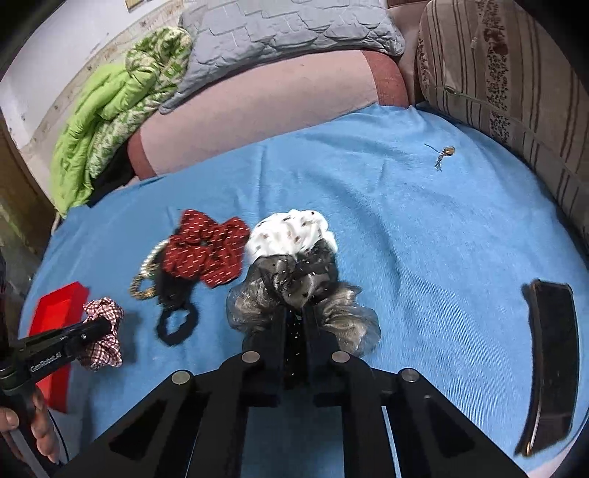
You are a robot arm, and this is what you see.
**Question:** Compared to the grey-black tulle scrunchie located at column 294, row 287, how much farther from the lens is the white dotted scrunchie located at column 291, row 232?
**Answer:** The depth of the white dotted scrunchie located at column 291, row 232 exceeds that of the grey-black tulle scrunchie located at column 294, row 287 by 2.4 centimetres.

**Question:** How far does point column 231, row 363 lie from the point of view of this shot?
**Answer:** Point column 231, row 363 appears at a camera distance of 6.8 centimetres.

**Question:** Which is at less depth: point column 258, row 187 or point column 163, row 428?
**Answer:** Between point column 258, row 187 and point column 163, row 428, the one that comes first in depth is point column 163, row 428.

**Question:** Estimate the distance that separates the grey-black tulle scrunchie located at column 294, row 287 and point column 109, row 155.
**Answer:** Taking depth into account, the grey-black tulle scrunchie located at column 294, row 287 and point column 109, row 155 are 74.2 centimetres apart.

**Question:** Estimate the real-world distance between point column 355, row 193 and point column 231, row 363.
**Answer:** Measured point to point, point column 355, row 193 and point column 231, row 363 are 24.0 centimetres apart.

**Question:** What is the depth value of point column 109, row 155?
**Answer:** Measured from the camera, point column 109, row 155 is 48.5 centimetres away.

